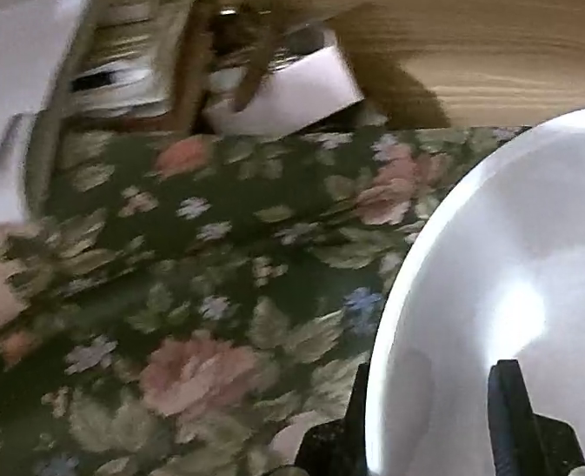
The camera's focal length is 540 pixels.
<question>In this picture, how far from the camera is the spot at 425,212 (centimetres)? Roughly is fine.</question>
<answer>32 centimetres.</answer>
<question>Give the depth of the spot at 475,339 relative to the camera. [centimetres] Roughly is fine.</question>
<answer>12 centimetres.</answer>
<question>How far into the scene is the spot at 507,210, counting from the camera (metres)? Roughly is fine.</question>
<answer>0.11 metres.</answer>
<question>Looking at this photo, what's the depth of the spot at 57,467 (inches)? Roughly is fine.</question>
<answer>9 inches.</answer>
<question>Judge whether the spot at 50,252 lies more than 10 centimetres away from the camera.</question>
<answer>Yes.</answer>
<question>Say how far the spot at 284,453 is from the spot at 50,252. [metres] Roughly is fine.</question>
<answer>0.14 metres.</answer>
